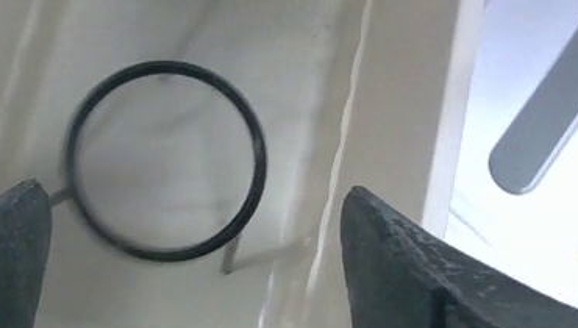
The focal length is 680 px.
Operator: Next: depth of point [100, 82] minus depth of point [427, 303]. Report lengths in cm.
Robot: Subtracting the depth of point [427, 303] from that of point [100, 82] gives 29.8 cm.
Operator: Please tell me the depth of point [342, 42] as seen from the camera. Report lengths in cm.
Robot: The z-distance from the camera to point [342, 42] is 41.6 cm.
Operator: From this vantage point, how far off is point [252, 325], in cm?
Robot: Point [252, 325] lies at roughly 39.9 cm from the camera.
